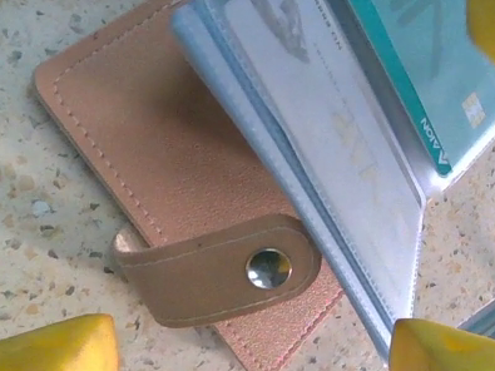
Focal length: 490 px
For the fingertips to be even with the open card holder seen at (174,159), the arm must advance 43 mm.
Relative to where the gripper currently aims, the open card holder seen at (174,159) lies 20 mm left and 18 mm up.
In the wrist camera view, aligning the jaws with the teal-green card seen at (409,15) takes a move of 46 mm right and 47 mm up.
